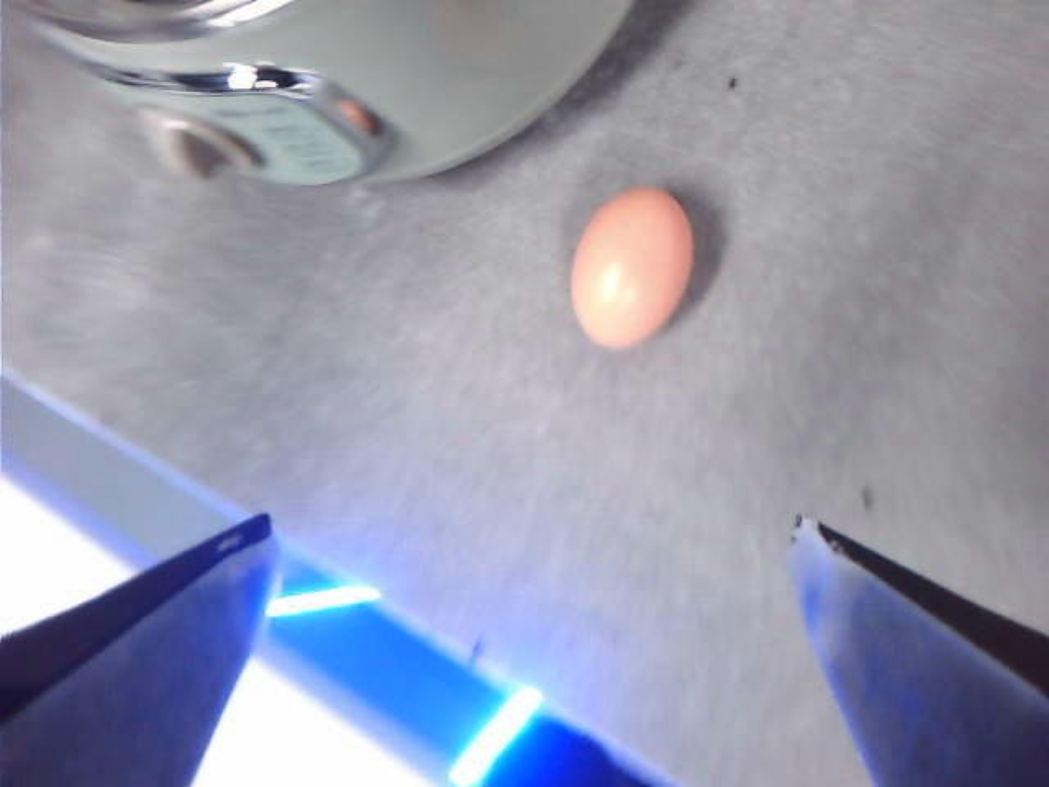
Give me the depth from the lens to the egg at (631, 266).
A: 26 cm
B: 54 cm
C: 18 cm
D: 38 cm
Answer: A
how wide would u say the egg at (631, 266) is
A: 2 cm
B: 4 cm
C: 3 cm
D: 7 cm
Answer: B
